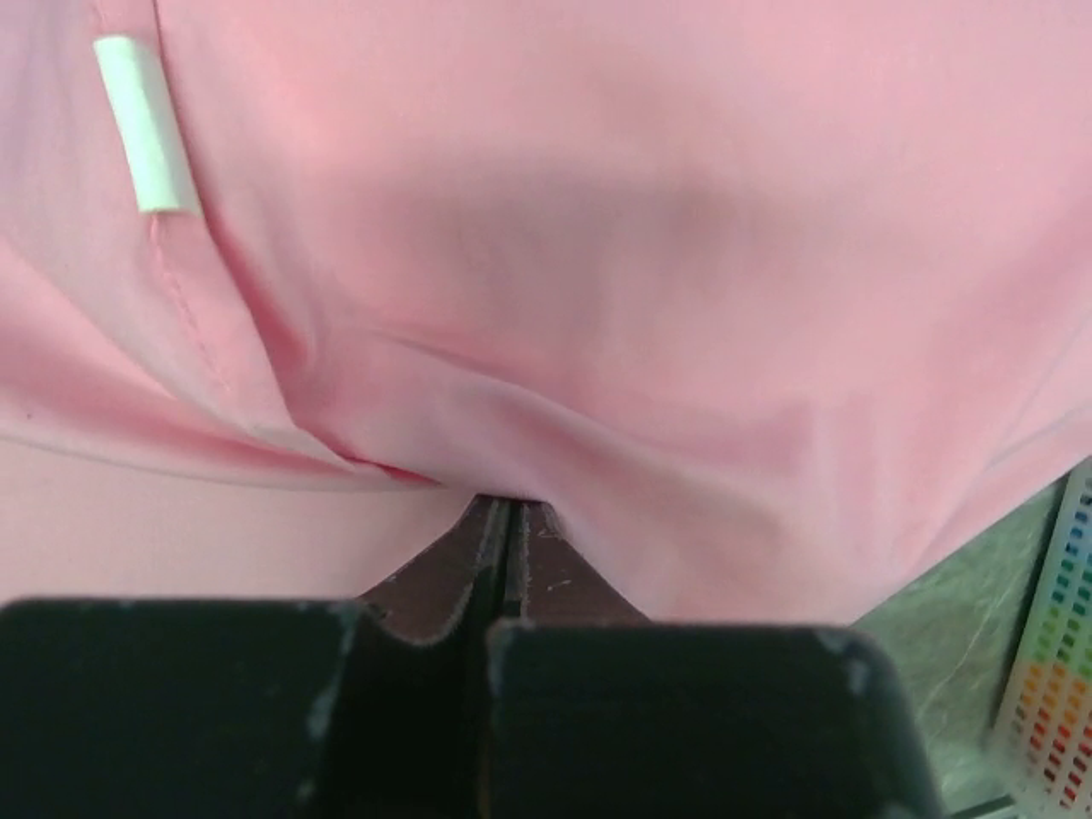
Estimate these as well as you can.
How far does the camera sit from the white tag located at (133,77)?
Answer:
It's 13.1 cm away.
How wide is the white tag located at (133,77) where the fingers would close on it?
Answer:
About 1.1 cm.
